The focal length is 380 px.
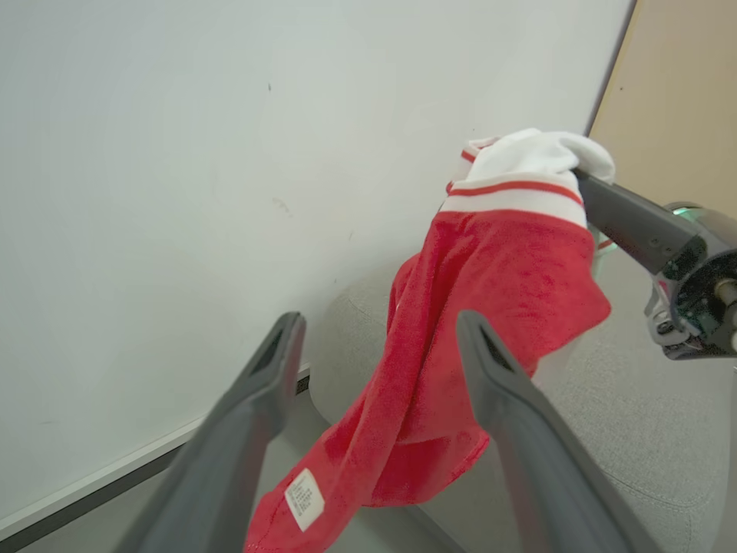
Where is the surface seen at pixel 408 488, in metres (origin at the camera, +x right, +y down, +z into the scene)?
(0.017, 0.095, 0.169)

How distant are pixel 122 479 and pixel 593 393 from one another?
680mm

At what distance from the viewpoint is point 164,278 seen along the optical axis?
0.485 metres

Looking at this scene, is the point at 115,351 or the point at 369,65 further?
the point at 369,65

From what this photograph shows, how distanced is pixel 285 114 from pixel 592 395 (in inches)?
20.84

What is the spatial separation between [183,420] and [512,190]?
0.645m

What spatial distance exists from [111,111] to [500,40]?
750mm

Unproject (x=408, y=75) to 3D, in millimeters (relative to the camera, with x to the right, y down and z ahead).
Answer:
(70, -352, 644)

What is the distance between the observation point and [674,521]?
350 millimetres

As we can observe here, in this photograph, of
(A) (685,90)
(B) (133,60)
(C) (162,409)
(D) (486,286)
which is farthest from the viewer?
(A) (685,90)

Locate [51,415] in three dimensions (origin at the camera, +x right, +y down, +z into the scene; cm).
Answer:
(-38.9, 17.1, 44.9)

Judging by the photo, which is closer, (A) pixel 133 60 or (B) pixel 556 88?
(A) pixel 133 60

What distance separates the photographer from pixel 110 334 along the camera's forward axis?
1.521 ft

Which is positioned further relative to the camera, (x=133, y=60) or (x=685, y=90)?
(x=685, y=90)

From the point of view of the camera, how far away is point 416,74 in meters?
0.655

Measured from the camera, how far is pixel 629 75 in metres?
1.100

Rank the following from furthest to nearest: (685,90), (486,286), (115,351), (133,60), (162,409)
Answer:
(685,90) > (162,409) > (115,351) > (133,60) > (486,286)

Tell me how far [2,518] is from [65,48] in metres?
0.569

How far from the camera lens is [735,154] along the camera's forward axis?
97.5cm

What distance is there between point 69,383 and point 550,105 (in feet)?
4.127

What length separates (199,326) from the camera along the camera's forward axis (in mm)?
558

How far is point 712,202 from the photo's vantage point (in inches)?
41.13

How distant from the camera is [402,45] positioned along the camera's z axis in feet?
1.985
